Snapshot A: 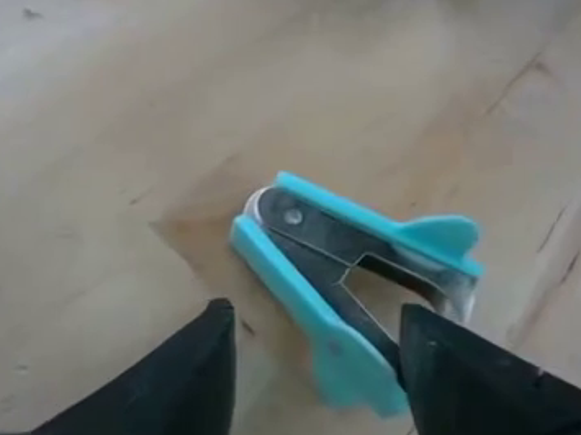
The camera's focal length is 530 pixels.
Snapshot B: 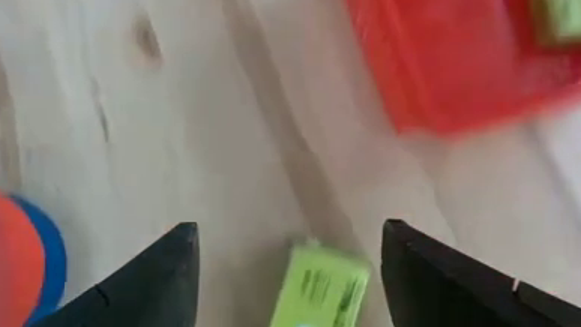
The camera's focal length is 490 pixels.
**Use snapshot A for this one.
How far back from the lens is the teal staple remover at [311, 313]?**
about 0.106 meters

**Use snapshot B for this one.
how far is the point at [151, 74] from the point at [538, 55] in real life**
about 0.170 meters

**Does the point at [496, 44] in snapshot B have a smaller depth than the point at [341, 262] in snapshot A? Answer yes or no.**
no

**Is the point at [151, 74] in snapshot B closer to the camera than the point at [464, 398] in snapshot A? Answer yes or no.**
no

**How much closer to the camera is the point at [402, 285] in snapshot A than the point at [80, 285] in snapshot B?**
0.058 meters

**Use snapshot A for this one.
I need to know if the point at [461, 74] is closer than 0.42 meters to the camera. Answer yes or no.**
yes

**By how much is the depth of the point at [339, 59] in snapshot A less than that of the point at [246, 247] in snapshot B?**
0.039 meters

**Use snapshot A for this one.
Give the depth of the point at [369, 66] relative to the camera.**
about 0.162 meters

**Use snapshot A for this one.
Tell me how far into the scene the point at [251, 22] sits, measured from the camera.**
about 0.146 meters

